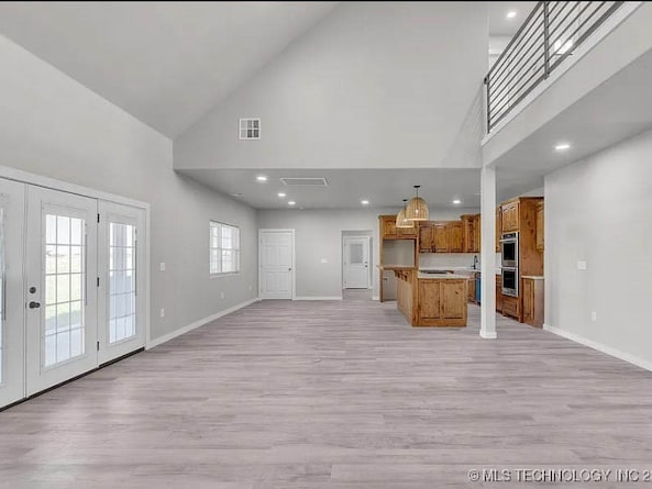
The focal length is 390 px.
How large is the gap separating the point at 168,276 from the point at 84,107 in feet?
8.24

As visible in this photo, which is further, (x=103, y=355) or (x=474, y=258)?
(x=474, y=258)

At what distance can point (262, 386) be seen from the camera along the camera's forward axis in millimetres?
3623

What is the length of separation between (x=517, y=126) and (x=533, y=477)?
11.6 feet

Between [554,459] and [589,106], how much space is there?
276 cm

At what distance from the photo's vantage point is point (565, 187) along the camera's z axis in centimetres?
577

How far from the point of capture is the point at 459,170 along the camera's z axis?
18.9 feet

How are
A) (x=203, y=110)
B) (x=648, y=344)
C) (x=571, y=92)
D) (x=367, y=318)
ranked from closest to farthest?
1. (x=571, y=92)
2. (x=648, y=344)
3. (x=203, y=110)
4. (x=367, y=318)

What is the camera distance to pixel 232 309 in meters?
8.52

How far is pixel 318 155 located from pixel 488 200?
2521 mm

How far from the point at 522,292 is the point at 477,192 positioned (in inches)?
87.5

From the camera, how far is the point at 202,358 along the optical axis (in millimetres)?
4584

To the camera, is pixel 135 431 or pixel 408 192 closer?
pixel 135 431

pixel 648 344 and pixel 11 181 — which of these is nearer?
pixel 11 181

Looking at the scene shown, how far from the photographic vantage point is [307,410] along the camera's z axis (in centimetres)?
307

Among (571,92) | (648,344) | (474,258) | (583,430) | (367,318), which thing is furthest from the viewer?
(474,258)

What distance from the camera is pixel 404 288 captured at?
784 cm

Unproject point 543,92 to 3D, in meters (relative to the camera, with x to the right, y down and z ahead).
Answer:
(2.06, -1.44, 3.75)

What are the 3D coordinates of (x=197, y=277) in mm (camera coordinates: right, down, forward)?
(-2180, 560, 6660)

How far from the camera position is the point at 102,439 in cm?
262

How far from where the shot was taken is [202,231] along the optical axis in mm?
6911

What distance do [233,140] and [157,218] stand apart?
4.99ft

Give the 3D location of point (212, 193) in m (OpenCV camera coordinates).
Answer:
(-2.14, -0.95, 7.42)
